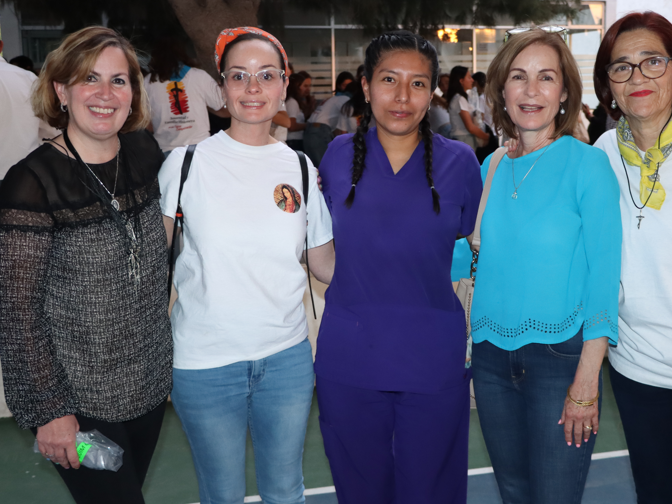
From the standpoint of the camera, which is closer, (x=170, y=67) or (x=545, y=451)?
(x=545, y=451)

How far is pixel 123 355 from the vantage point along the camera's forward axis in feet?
7.57

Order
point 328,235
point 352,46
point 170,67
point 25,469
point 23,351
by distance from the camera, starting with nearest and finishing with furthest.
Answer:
1. point 23,351
2. point 328,235
3. point 25,469
4. point 170,67
5. point 352,46

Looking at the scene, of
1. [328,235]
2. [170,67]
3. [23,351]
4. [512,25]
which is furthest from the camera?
[512,25]

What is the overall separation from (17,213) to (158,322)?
52 centimetres

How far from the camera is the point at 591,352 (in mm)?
2220

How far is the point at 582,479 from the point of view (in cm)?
232

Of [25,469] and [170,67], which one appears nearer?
[25,469]

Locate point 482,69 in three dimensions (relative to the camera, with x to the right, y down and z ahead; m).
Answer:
(3.21, -3.98, 17.06)

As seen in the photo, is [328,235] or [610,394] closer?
[328,235]

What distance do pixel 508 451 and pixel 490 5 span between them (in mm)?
5362

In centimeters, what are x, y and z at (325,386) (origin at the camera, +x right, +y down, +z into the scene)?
(-3, 43, 253)

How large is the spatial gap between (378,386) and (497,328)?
1.37 ft

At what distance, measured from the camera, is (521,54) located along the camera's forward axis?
93.9 inches

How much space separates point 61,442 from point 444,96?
8.77m

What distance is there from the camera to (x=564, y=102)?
2.40 m

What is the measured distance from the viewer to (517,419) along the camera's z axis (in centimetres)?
239

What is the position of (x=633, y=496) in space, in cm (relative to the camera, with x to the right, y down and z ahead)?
(146, 120, 379)

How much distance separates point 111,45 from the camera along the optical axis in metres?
2.38

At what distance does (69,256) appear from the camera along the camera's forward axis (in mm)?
2225

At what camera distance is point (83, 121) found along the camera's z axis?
2.31 metres

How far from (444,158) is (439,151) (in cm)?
3

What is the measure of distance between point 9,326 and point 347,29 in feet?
44.4
